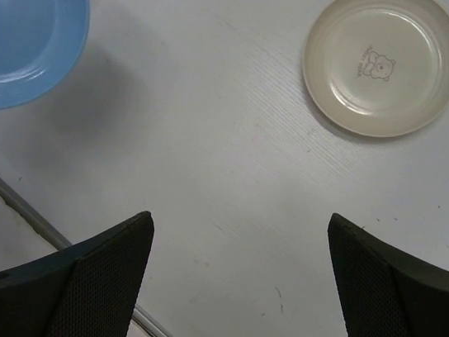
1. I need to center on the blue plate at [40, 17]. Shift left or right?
left
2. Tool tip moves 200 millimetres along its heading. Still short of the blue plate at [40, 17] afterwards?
yep
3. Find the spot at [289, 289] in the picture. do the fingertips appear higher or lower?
higher
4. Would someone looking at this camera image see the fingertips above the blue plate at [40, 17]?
nope
